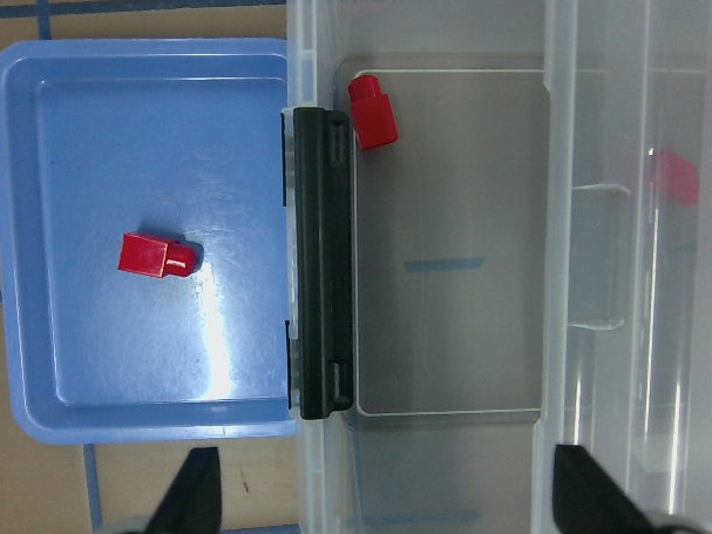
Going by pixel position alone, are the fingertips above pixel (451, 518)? Yes
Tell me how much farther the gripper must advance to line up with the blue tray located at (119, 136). 32.0cm
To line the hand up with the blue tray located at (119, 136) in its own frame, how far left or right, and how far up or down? Left 20.9cm, then up 12.7cm
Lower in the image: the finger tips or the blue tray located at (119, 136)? The finger tips
